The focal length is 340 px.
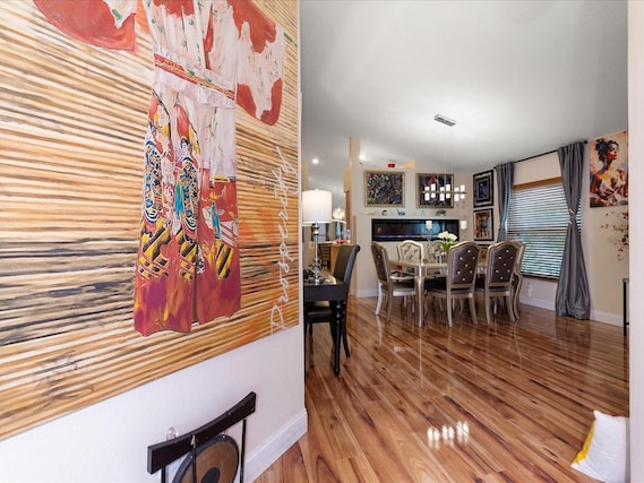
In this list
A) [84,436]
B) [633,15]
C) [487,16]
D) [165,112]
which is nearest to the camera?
[84,436]

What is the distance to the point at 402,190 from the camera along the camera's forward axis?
6.79 metres

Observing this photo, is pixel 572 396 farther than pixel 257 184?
Yes

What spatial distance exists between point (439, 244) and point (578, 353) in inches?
105

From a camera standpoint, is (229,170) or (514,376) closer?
(229,170)

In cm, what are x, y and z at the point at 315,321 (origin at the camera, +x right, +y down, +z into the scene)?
(-6, 67, 281)

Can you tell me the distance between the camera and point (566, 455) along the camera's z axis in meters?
1.66

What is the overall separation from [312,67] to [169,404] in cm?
411

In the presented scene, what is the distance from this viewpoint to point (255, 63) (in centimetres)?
153

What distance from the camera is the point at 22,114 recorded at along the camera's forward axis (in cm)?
76

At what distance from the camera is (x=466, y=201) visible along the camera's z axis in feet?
22.6

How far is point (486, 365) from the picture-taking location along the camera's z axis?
112 inches

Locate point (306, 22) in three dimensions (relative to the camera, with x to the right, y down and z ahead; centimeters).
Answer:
(-15, -213, 327)

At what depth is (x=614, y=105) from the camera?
3585 mm

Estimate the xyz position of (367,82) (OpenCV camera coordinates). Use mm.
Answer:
(567, -2000, 4221)

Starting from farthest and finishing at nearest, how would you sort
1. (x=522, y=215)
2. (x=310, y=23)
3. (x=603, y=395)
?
(x=522, y=215) → (x=310, y=23) → (x=603, y=395)

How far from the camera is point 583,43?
276 centimetres

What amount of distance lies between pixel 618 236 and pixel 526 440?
369cm

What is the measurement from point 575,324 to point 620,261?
3.07ft

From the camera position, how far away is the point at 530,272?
18.1ft

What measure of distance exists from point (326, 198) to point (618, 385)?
255 cm

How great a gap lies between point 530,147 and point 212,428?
558 cm

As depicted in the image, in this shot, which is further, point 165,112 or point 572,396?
point 572,396
